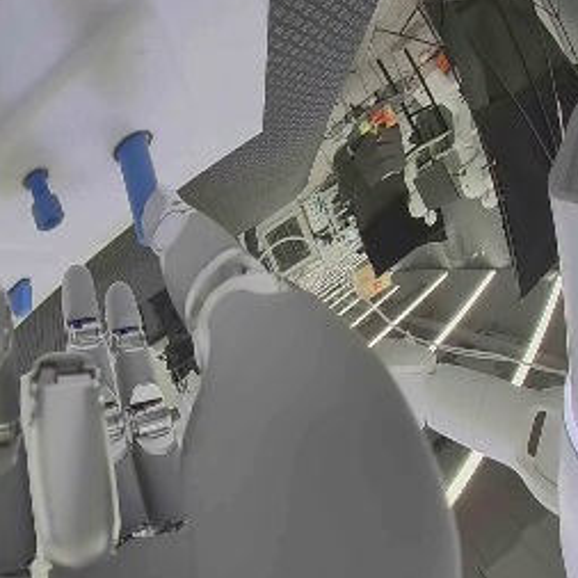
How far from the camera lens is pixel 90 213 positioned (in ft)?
0.547

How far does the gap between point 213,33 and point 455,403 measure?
1.543 feet

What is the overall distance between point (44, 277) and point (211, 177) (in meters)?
0.161

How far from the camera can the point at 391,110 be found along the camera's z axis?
1591 millimetres

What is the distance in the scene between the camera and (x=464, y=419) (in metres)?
0.411

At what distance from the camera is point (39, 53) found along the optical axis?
64 mm

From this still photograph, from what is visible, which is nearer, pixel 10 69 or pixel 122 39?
pixel 10 69

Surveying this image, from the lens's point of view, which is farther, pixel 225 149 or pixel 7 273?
pixel 225 149

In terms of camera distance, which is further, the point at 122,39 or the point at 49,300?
the point at 49,300

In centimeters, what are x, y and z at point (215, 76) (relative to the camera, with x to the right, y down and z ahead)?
(-3.2, -8.7, 14.3)

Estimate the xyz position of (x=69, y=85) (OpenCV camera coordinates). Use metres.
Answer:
(-0.072, -0.062, 0.083)

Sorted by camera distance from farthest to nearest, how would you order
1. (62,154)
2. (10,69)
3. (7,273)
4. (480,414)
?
1. (480,414)
2. (7,273)
3. (62,154)
4. (10,69)

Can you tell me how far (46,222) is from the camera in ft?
0.325

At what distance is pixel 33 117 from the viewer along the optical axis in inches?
3.15

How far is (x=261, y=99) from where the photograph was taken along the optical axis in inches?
7.77

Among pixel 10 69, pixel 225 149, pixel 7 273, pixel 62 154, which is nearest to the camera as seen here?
pixel 10 69

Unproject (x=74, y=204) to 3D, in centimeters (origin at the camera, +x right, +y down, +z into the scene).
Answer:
(-11.8, -4.3, 14.5)

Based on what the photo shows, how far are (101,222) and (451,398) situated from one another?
1.574ft

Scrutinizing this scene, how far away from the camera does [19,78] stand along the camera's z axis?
0.211 feet

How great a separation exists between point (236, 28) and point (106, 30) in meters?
0.061

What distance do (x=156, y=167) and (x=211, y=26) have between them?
0.089 metres

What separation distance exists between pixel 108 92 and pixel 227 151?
137 mm

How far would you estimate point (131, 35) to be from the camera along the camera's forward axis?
0.087 m
